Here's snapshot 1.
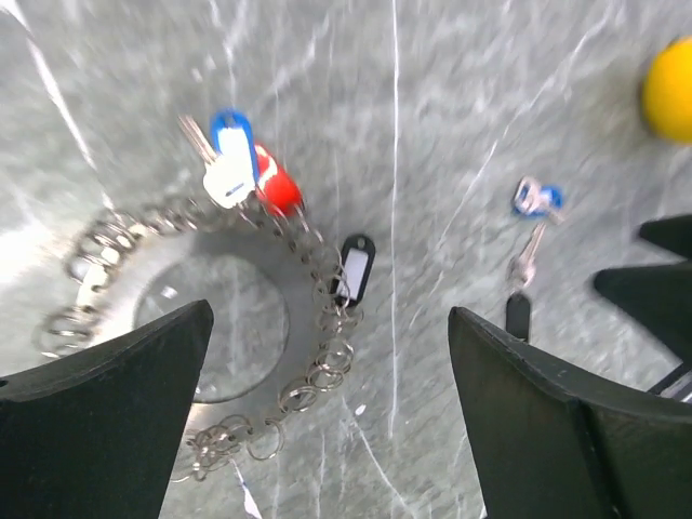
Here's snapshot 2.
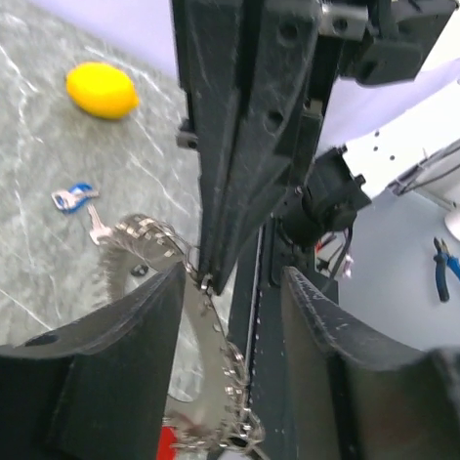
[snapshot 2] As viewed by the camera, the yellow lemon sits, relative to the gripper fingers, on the left.
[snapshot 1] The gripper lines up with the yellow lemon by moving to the right.
